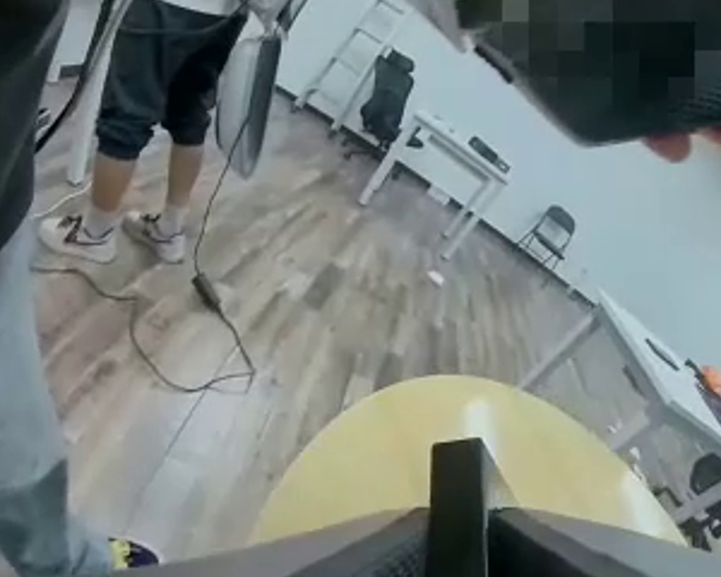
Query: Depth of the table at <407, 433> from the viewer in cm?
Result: about 30 cm
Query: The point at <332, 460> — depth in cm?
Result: about 25 cm
